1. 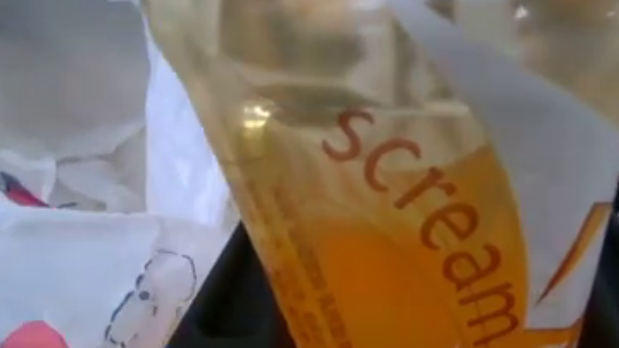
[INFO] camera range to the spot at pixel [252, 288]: 9.0 centimeters
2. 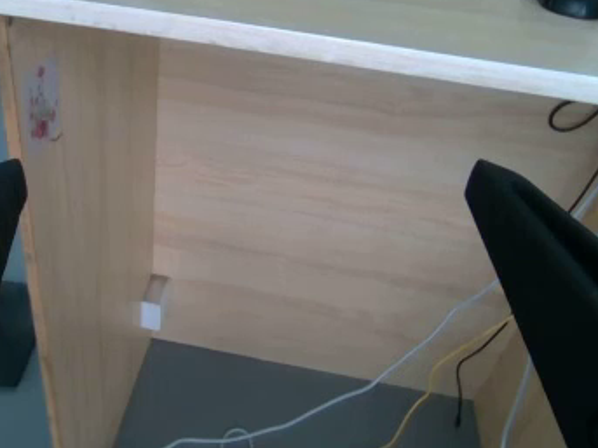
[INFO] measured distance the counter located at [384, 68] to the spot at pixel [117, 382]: 88.2 centimeters
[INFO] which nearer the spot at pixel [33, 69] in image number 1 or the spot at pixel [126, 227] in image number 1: the spot at pixel [126, 227] in image number 1
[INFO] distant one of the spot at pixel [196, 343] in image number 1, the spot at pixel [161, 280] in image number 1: the spot at pixel [161, 280] in image number 1
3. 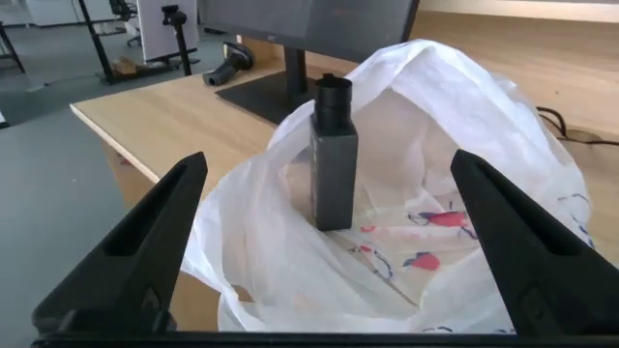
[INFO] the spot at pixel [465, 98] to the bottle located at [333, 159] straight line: 14.0 centimeters
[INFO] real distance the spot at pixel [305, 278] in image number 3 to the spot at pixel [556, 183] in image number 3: 20.8 centimeters
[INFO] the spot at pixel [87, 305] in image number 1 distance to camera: 24.6 centimeters
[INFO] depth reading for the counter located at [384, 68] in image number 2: 39.3 centimeters
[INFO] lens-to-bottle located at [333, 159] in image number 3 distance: 26.6 centimeters
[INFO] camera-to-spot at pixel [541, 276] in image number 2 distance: 11.1 centimeters
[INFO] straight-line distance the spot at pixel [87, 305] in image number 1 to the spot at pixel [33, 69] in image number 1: 21.2 centimeters
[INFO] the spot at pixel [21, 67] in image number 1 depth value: 39.0 centimeters
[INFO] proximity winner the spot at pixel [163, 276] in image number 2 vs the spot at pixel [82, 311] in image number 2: the spot at pixel [82, 311] in image number 2
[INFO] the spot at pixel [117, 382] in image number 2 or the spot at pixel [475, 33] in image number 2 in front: the spot at pixel [475, 33] in image number 2
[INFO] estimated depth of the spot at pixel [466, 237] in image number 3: 28.1 centimeters
